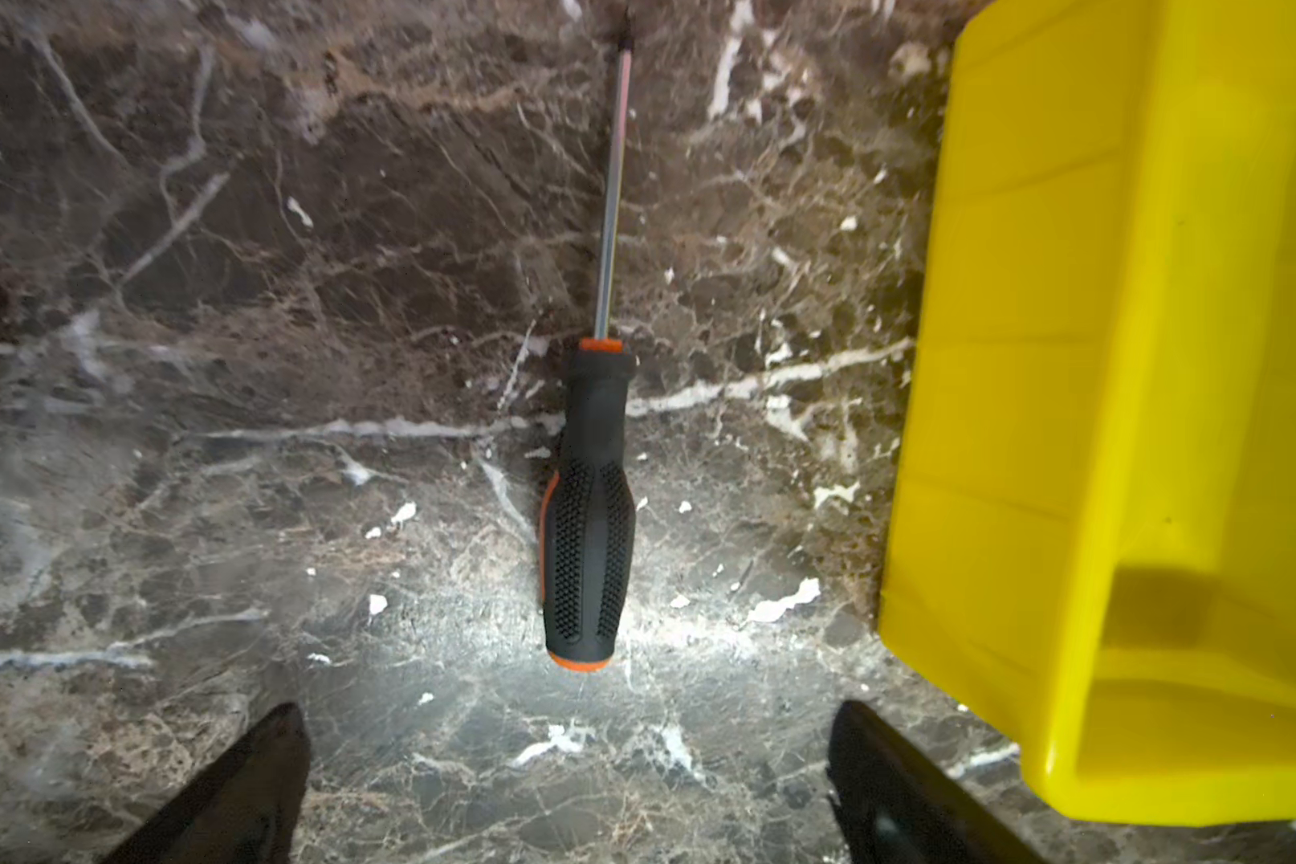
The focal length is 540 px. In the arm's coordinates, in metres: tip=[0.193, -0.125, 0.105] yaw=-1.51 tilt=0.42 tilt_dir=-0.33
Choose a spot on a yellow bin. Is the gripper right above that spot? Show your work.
Yellow bin: at (1188, 389)
Spot straight below the gripper: (515, 559)
Offset right in the picture: about 0.274 m
Offset up in the picture: about 0.054 m
Picture right, in the arm's axes = (cos(yaw), sin(yaw)) = (cos(-1.51), sin(-1.51)) = (0.061, -0.998)
Picture up, in the arm's axes = (-sin(yaw), cos(yaw)) = (0.998, 0.061)
Move = offset right * picture right + offset up * picture up = 0.274 * (0.061, -0.998) + 0.054 * (0.998, 0.061) = (0.071, -0.270) m
New position = tip + move = (0.193, -0.125) + (0.071, -0.270) = (0.264, -0.395) m
Distance to move = sqrt(0.071^2 + (-0.270)^2) = 0.279 m
Lined up (within 0.02 m)? 0.279 >= 0.02, so no
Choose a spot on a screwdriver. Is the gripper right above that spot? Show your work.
Screwdriver: at (588, 503)
Spot straight below the gripper: (515, 559)
Offset right in the picture: about 0.020 m
Offset up in the picture: about 0.024 m
Picture right, in the arm's axes = (cos(yaw), sin(yaw)) = (cos(-1.51), sin(-1.51)) = (0.061, -0.998)
Picture up, in the arm's axes = (-sin(yaw), cos(yaw)) = (0.998, 0.061)
Move = offset right * picture right + offset up * picture up = 0.020 * (0.061, -0.998) + 0.024 * (0.998, 0.061) = (0.025, -0.018) m
New position = tip + move = (0.193, -0.125) + (0.025, -0.018) = (0.218, -0.143) m
Distance to move = sqrt(0.025^2 + (-0.018)^2) = 0.031 m
Lined up (within 0.02 m)? 0.031 >= 0.02, so no
